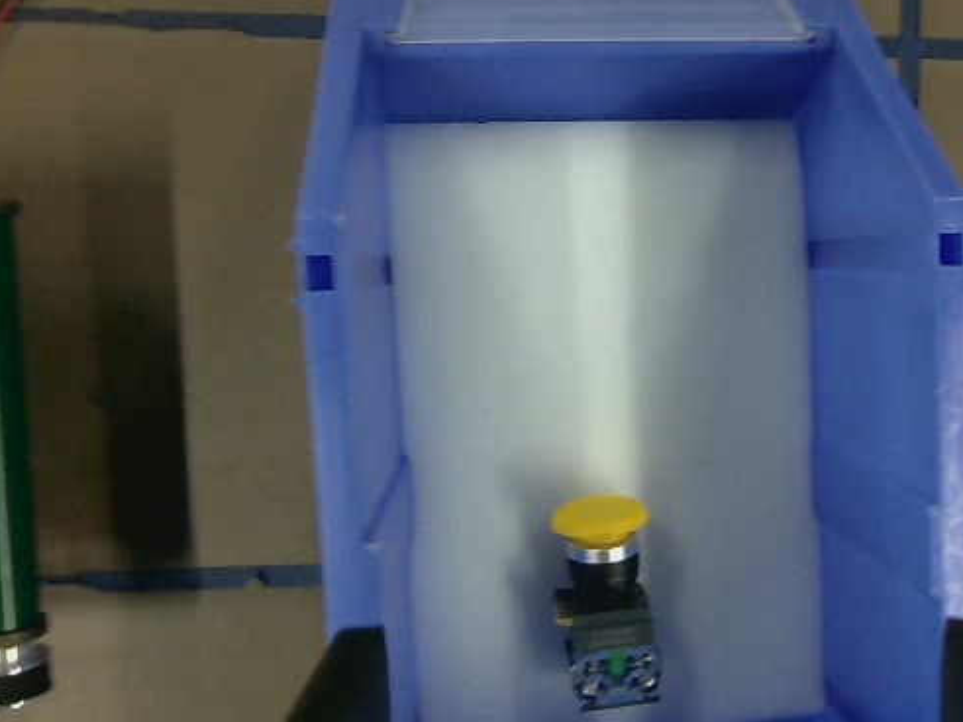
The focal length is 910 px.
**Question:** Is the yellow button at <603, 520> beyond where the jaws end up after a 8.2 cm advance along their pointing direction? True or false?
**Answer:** True.

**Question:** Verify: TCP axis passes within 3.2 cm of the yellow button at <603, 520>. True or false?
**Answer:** False.

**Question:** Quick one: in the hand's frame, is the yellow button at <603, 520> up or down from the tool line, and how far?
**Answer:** 4.5 cm down.

